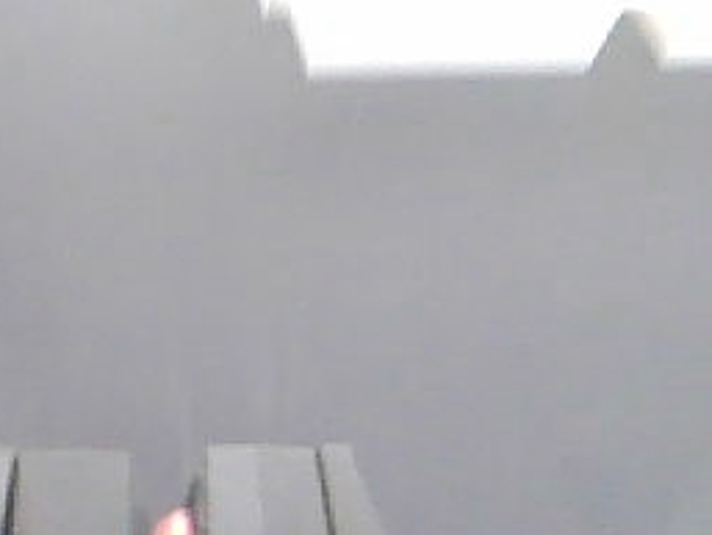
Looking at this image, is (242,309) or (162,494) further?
(242,309)

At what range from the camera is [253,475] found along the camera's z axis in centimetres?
11.0

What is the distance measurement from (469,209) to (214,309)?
12.0cm

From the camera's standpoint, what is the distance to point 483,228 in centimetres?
55.1

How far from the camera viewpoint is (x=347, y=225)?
1.771 feet

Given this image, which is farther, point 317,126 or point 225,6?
point 225,6

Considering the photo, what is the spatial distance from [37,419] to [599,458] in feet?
0.62

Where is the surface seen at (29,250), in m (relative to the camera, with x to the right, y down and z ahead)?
(-0.122, -0.006, 0.502)

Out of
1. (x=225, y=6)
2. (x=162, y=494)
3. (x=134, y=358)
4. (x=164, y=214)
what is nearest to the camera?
(x=162, y=494)

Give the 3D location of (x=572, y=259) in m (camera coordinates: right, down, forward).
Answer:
(0.083, -0.004, 0.549)

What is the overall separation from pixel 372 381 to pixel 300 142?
128mm

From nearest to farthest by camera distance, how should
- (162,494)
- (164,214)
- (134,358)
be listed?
(162,494), (134,358), (164,214)

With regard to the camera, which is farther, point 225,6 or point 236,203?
point 225,6

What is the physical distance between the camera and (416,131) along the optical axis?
23.12 inches

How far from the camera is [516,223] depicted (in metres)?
0.56

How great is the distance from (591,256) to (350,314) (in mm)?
105

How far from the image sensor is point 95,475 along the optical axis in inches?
4.28

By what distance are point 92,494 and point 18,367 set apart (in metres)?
0.37

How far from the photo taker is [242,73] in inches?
23.66

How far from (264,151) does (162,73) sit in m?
0.07

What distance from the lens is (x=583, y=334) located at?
52.2 centimetres

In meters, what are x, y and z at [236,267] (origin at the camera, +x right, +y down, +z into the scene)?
(-0.045, 0.000, 0.514)

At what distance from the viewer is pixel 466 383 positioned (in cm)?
49.4
